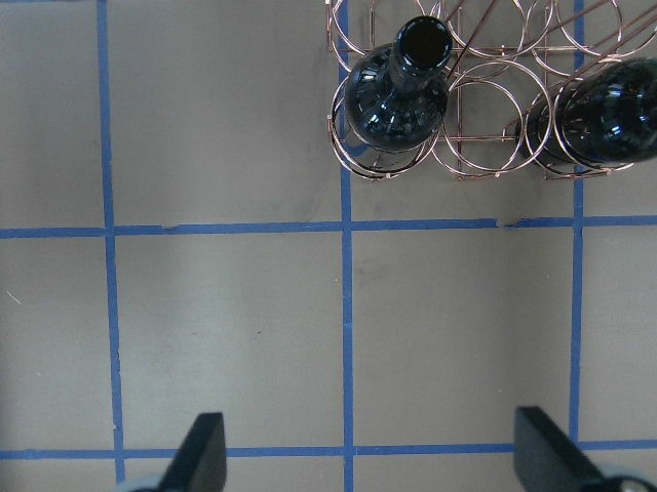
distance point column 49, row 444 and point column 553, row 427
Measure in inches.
21.7
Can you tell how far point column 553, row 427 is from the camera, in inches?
5.1
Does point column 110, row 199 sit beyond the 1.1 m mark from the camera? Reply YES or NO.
NO
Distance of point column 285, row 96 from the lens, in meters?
0.478
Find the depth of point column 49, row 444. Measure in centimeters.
50.5
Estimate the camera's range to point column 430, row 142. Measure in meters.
0.431
